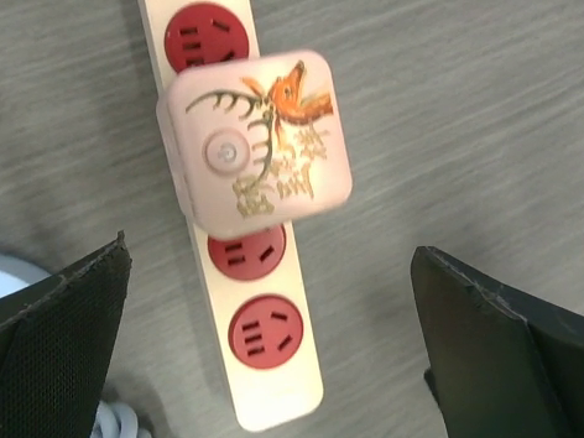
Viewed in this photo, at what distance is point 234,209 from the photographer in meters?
0.158

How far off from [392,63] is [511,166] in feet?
0.335

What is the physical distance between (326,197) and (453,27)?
170 mm

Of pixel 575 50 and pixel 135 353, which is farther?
pixel 575 50

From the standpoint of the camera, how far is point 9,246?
0.221 metres

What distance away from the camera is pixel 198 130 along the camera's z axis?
0.151 meters

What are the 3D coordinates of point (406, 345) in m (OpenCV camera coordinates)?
(0.068, 0.075, 0.294)

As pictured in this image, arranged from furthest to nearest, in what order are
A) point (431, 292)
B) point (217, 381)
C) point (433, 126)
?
point (433, 126), point (217, 381), point (431, 292)

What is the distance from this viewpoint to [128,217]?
235mm

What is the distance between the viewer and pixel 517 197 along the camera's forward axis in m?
0.305

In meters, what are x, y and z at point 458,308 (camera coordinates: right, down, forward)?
(0.040, 0.022, 0.119)

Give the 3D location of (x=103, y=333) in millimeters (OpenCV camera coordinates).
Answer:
(-51, 31, 132)

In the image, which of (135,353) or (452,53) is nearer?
(135,353)

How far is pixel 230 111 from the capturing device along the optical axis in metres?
0.152

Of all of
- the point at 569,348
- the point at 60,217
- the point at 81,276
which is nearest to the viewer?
the point at 569,348

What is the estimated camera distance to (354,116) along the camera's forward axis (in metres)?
0.265

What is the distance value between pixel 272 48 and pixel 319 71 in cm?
9.4

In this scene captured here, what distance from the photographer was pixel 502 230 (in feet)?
1.001

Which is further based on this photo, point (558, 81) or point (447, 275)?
point (558, 81)

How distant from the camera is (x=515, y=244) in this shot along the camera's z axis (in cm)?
30.9

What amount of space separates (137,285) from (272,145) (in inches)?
4.81

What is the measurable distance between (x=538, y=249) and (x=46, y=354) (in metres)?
0.301

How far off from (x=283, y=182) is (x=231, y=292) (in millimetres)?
82
